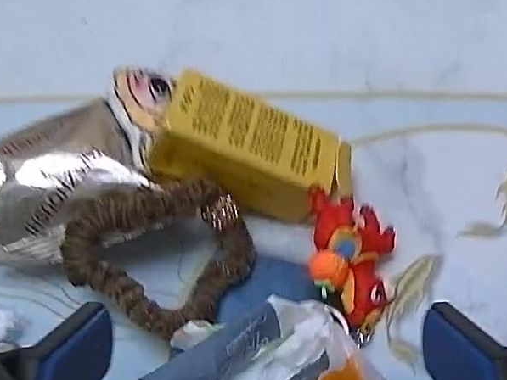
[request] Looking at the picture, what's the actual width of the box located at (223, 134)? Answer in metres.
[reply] Something like 0.041 m.
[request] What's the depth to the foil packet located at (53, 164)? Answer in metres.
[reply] About 0.245 m from the camera.
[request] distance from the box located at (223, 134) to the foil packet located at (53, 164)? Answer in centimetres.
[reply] They're about 7.0 cm apart.
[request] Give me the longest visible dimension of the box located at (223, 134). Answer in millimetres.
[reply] Around 78 mm, longest side.
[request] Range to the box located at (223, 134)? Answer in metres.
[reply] It's about 0.241 m away.
